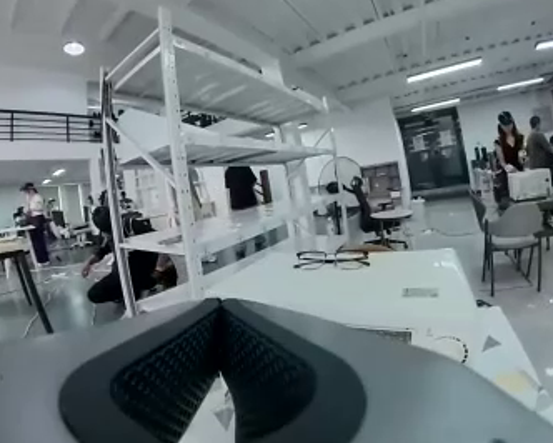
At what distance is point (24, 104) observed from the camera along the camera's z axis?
12.103 ft

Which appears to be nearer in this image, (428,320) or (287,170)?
(428,320)

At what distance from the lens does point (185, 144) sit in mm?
837

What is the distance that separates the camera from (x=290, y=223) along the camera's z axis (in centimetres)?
277.6

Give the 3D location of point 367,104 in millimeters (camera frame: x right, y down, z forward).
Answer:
(1949, -2340, 4812)

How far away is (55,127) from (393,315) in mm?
7364

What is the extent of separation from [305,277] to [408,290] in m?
0.176

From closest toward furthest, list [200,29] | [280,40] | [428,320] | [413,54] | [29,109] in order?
[428,320], [200,29], [280,40], [413,54], [29,109]

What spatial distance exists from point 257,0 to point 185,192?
2.114m

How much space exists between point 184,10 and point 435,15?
105.11 inches

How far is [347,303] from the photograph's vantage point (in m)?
0.357

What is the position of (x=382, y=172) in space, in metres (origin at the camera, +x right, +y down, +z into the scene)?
(2.217, -0.962, 5.116)

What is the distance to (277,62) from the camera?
8.301 ft

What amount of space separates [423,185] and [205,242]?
5.326 m

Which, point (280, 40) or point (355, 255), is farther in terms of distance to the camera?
point (280, 40)

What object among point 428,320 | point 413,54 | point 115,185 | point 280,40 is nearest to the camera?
point 428,320

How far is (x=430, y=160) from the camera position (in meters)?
4.766

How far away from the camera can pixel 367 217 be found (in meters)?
3.575

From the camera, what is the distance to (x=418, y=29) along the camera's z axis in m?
2.551

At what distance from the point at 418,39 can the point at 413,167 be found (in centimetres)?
267.4

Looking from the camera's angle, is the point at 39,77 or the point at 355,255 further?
the point at 39,77

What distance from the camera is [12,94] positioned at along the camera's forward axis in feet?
11.113

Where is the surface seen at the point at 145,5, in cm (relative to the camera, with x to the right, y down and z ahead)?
(-88.8, -153.4, 122.8)
